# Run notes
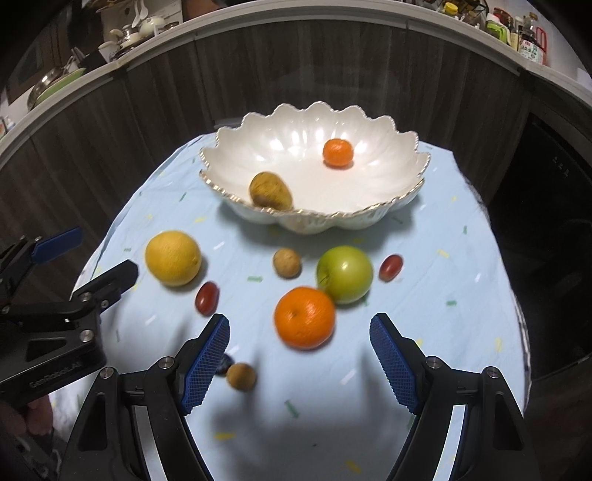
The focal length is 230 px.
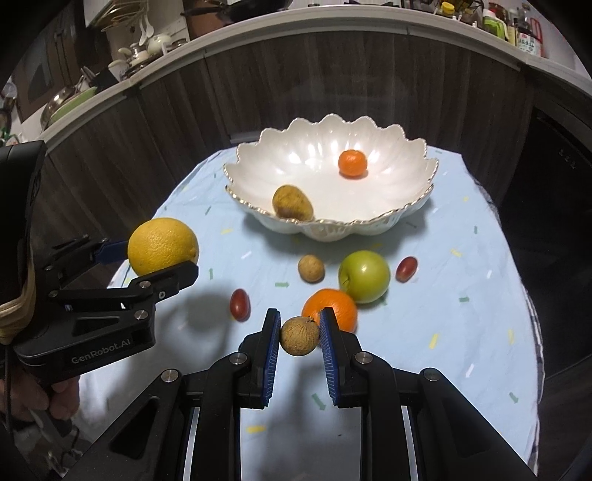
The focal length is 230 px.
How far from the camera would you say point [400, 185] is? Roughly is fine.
Around 291 millimeters
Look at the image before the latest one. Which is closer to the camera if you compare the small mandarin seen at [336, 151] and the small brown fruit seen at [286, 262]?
The small brown fruit
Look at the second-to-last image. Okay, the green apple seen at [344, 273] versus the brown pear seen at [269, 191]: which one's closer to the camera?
The green apple
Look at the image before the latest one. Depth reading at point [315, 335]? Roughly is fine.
Around 149 millimeters
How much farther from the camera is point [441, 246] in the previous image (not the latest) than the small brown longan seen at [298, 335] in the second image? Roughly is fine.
117 millimeters
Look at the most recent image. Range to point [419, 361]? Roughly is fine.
Around 161 millimeters
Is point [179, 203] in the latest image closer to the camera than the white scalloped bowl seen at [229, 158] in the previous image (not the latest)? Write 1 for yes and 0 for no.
0
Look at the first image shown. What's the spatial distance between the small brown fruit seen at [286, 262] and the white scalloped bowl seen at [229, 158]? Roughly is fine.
Around 187 millimeters
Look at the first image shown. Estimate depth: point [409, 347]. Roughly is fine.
Around 81 millimeters
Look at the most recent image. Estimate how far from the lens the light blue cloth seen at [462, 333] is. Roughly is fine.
Around 165 millimeters
